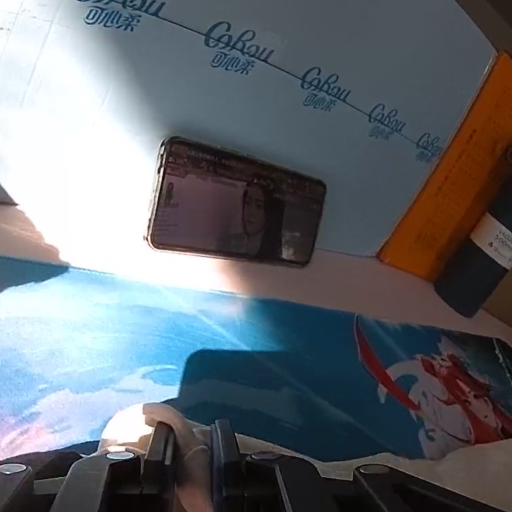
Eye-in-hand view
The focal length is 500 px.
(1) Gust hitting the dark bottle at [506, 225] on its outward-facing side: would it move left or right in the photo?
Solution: left
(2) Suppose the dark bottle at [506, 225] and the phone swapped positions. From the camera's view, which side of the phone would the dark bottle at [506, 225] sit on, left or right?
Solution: left
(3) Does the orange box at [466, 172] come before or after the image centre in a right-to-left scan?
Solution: before
